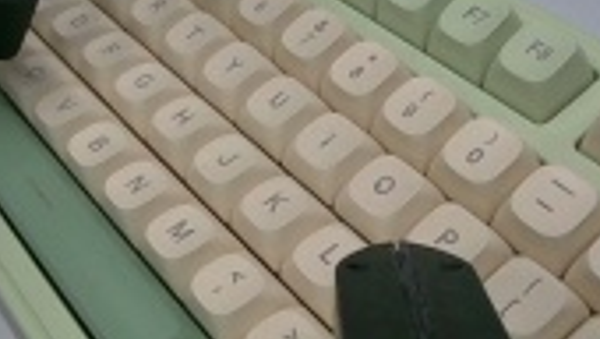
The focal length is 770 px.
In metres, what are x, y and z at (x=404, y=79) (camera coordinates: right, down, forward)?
(0.024, -0.020, 0.179)

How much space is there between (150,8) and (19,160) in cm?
5.7

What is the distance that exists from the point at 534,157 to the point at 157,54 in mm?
109

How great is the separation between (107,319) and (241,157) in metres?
0.047

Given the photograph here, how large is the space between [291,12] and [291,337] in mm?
92

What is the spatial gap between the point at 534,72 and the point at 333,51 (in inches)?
1.92

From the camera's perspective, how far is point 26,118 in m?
0.207

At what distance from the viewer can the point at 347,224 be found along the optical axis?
16.4 cm

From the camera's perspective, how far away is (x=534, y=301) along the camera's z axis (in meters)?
0.136

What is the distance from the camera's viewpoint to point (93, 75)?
0.688 feet

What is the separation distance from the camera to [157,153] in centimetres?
19.0

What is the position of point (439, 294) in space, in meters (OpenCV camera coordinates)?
(0.016, 0.014, 0.086)

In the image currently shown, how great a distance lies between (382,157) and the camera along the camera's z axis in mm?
166

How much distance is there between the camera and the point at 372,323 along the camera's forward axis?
81 millimetres

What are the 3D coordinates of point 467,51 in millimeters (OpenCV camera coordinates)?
(38, -27, 178)

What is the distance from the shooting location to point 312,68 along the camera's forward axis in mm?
189

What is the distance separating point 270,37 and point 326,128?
38 millimetres

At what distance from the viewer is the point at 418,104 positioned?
170 millimetres
